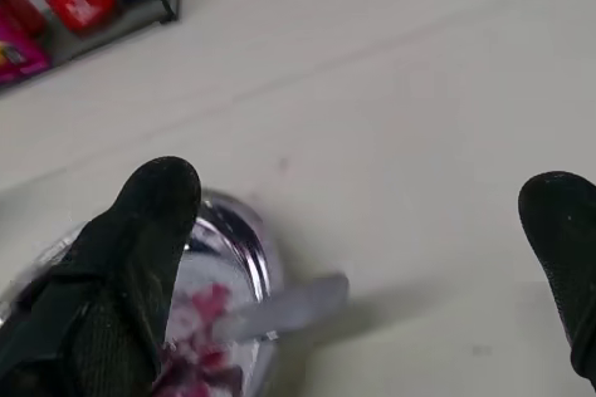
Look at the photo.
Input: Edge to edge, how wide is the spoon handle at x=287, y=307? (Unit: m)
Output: 0.013 m
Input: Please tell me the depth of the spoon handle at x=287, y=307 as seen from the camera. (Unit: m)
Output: 0.158 m
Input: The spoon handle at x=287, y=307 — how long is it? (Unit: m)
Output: 0.045 m
